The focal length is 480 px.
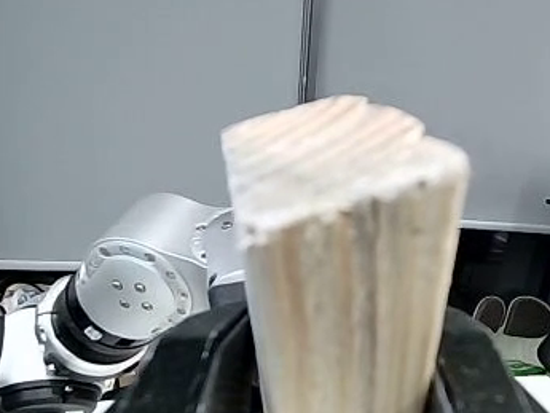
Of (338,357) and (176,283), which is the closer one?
(338,357)

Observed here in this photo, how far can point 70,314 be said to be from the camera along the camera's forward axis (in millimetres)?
284

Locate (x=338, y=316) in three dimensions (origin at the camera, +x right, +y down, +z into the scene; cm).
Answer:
(0.8, 1.4, 6.1)

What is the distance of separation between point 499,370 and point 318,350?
0.026 m

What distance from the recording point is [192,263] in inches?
9.69

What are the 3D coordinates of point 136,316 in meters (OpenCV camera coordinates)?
(-0.075, 0.060, 0.265)

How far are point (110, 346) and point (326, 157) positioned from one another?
0.256 meters

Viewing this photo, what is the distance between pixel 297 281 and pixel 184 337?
2.4 cm

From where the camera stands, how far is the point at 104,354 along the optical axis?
0.939 ft

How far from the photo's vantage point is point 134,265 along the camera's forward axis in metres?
0.250

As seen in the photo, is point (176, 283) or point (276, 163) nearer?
point (276, 163)

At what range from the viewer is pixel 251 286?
63mm

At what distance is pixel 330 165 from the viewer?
6.4cm

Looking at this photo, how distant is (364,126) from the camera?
7.2cm

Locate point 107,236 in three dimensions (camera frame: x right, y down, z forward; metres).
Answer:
(-0.084, 0.016, 0.255)

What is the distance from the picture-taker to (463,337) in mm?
70

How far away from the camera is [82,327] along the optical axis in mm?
283

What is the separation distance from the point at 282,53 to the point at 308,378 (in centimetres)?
135.2

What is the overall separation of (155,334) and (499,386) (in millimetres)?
235
